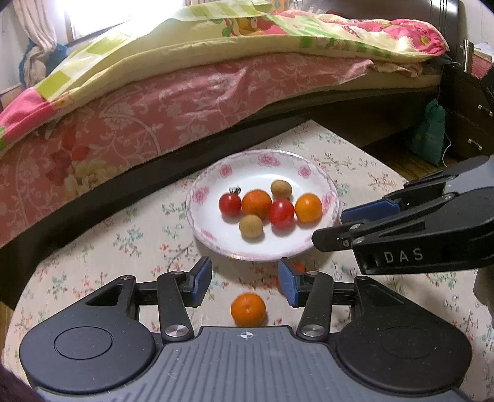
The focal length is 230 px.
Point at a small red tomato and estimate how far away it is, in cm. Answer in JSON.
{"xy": [282, 210], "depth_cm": 25.6}
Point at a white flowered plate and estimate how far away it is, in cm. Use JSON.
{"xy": [249, 170], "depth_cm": 33.3}
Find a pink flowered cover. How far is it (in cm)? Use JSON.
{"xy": [153, 116], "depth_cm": 29.0}
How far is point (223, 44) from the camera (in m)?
0.293
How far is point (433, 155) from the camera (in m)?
0.790
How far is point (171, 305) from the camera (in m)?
0.078
